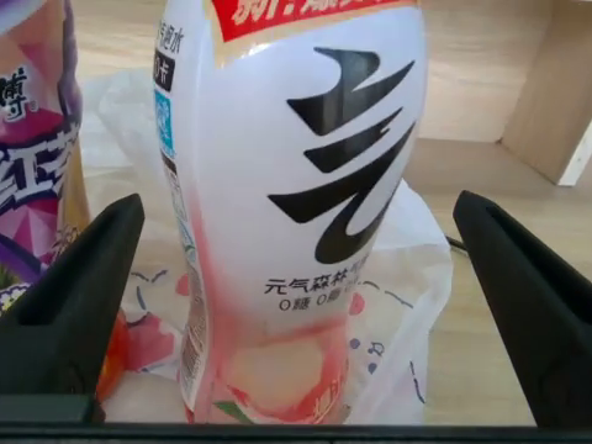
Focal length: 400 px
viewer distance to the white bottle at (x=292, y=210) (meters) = 0.087
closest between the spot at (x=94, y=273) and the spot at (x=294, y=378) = spot at (x=94, y=273)
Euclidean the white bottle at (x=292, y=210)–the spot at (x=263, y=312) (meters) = 0.036
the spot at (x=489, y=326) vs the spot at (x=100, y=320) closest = spot at (x=100, y=320)
